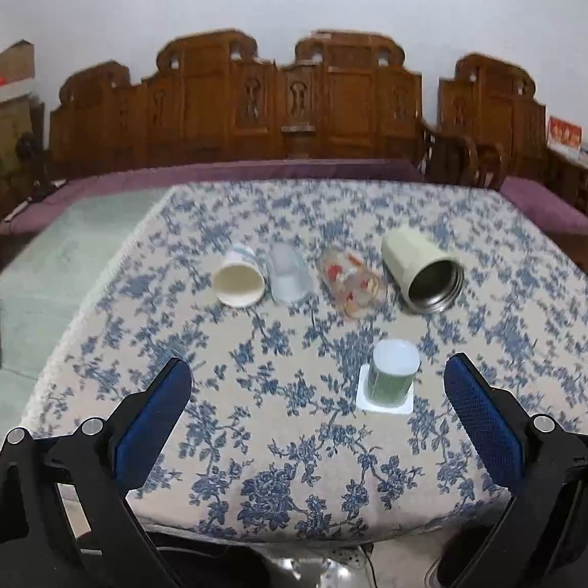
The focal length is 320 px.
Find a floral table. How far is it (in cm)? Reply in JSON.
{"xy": [268, 434], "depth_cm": 27.8}
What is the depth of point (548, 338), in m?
0.38
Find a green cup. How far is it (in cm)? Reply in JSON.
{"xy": [394, 369], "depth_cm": 27.8}
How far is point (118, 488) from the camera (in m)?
0.05
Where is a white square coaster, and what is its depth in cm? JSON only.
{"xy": [386, 409], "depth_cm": 30.4}
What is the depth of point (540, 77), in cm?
121.5
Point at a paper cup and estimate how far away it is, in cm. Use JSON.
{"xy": [240, 280], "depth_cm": 41.7}
